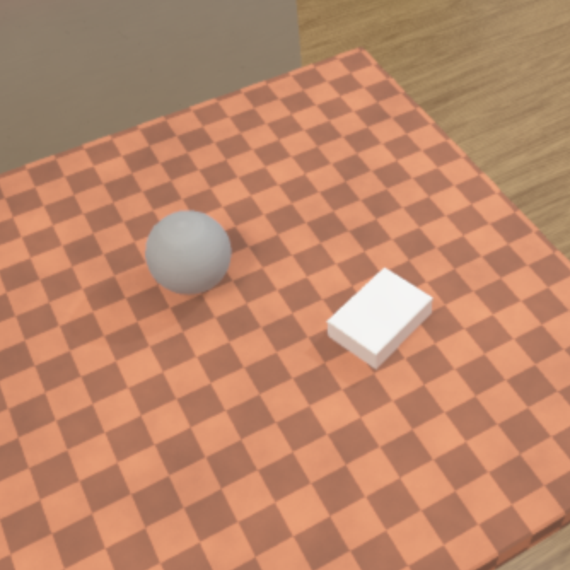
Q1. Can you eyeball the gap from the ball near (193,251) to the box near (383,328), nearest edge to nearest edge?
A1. 4 inches

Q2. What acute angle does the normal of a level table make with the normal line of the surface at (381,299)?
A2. 0 deg

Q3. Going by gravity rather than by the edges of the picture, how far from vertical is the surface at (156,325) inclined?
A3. 90 deg

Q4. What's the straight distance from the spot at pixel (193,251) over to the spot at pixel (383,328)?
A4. 6 inches

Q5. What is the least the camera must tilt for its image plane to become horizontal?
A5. 39 deg

